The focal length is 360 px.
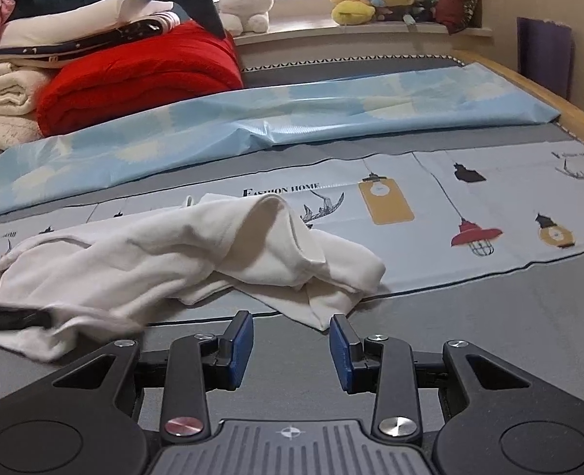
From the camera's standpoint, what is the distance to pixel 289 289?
41.0cm

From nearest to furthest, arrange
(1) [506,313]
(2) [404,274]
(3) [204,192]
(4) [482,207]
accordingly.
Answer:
1. (1) [506,313]
2. (2) [404,274]
3. (4) [482,207]
4. (3) [204,192]

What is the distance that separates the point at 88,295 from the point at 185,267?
129 millimetres

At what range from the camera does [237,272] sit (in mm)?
407

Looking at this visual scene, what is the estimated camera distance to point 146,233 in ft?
1.290

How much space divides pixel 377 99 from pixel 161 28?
0.618m

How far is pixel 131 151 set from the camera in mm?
763

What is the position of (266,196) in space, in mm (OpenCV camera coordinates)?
(-26, -43, 381)

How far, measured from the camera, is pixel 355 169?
621mm

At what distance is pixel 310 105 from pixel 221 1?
2.540ft

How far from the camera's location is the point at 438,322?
0.354 m

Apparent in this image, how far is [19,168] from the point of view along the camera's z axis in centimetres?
79.2

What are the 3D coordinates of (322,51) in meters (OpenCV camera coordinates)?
(0.117, -0.707, 1.264)

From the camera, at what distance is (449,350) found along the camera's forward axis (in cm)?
8.5

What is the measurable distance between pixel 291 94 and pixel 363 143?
272 millimetres

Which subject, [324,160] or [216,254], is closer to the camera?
[216,254]

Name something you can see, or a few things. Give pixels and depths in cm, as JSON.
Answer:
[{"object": "printed grey bedsheet", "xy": [512, 299], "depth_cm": 35.9}]

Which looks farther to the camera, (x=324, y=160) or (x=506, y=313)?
(x=324, y=160)
